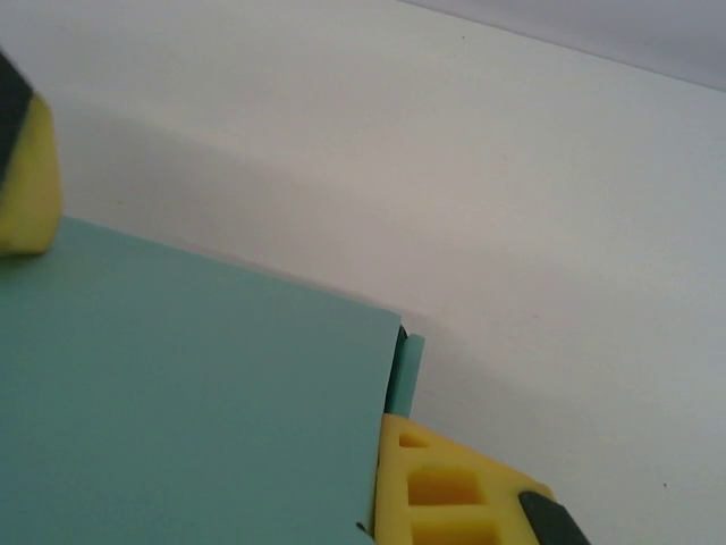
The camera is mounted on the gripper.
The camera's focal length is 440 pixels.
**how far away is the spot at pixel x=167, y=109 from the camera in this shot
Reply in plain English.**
The camera is 26 cm from the spot at pixel x=167, y=109.

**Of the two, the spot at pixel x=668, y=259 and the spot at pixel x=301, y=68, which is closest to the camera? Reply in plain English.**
It's the spot at pixel x=668, y=259.

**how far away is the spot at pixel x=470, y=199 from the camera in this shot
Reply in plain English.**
I'd say 24 cm.

